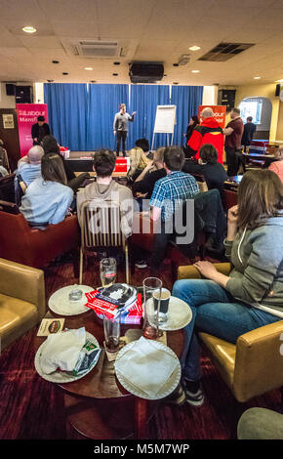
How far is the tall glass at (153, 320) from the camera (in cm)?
132.6
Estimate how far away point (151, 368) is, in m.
1.124
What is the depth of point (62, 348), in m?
1.172
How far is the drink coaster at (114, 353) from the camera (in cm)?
125.4
